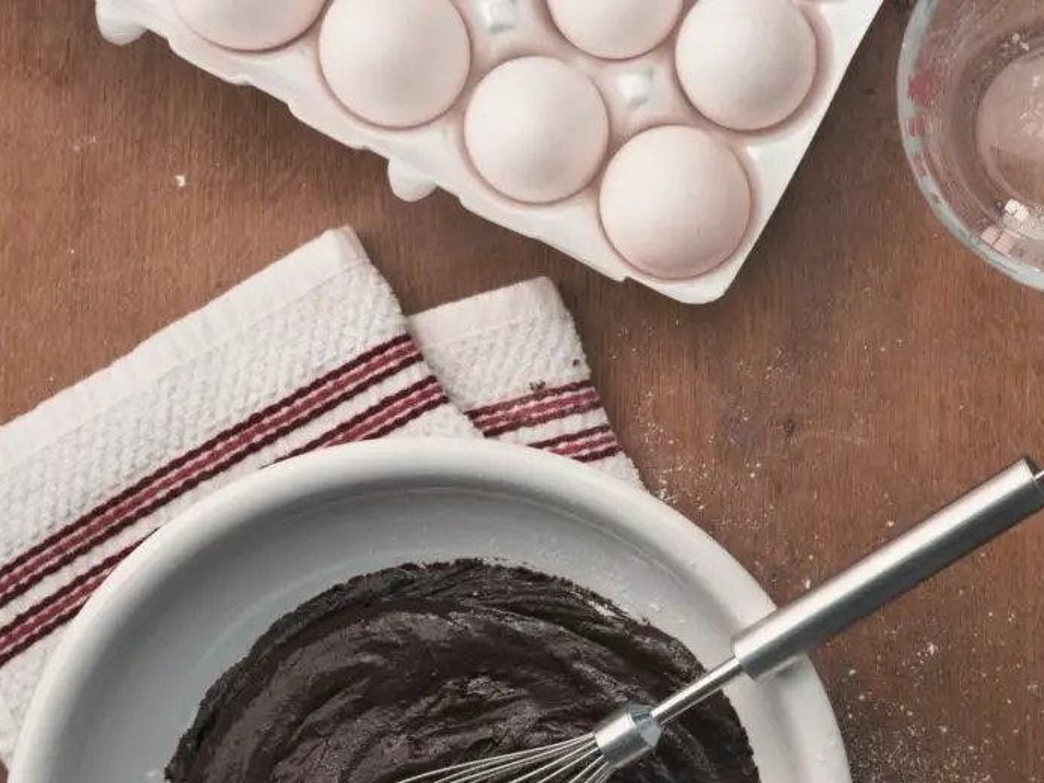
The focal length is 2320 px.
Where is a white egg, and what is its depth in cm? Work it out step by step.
Pixel: (675, 202)
Endpoints: (631, 137), (717, 264)
Size in the image = √((717 - 631)² + (264 - 137)²) = 153 px
Real size ≈ 4.5 cm
Depth = focal length × real size / size in the image = 2320 × 4.5 / 153 = 68.2 cm
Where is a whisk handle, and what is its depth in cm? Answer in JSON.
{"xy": [895, 569], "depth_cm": 61.1}
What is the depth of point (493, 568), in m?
0.677
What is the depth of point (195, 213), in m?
0.700
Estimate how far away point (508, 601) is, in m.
0.676
